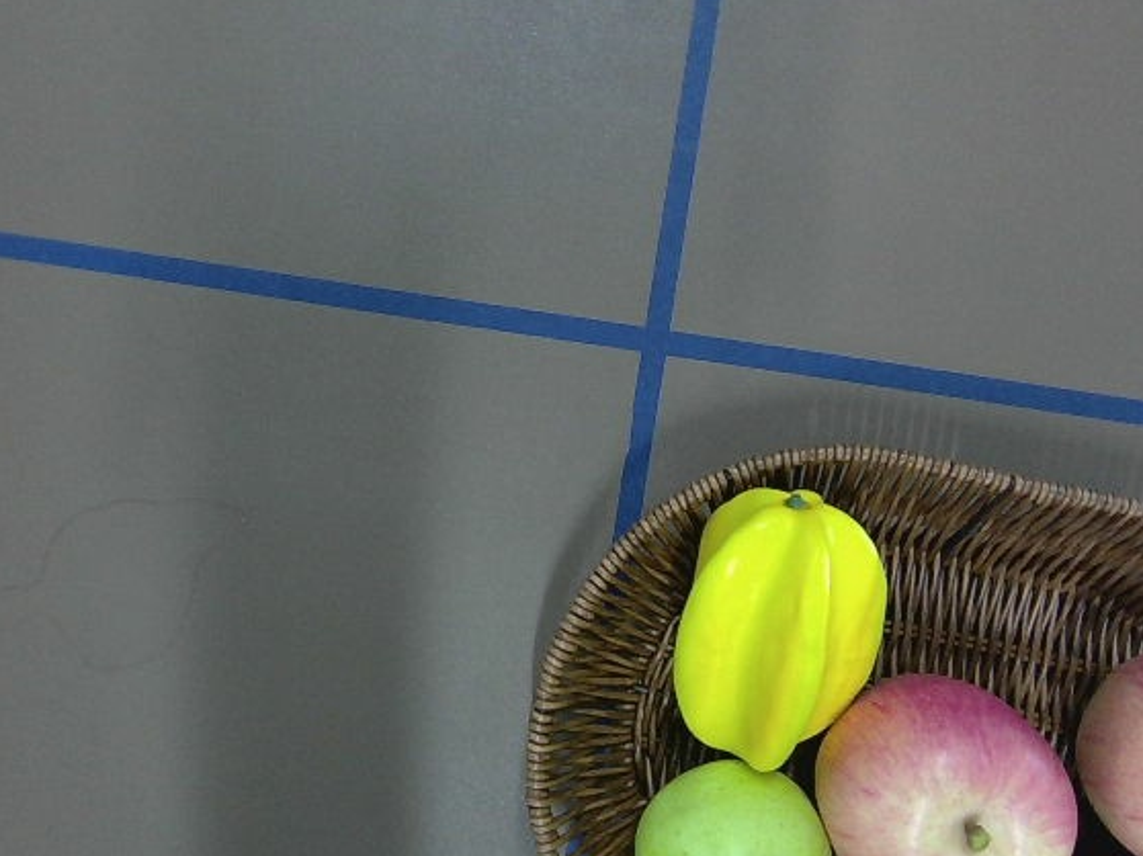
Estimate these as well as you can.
- How much jaw opening does the yellow starfruit at pixel (x=779, y=627) require? Give it in centimetres. Number only.
= 7.2
- If you stretched a string from the green apple at pixel (x=734, y=850) straight to the yellow starfruit at pixel (x=779, y=627), how long would it be? Give it in centimetres. Number only.
= 8.2
- If you measured from the camera, would the basket at pixel (x=1025, y=584) or the red apple at pixel (x=949, y=809) be closer?
= red apple
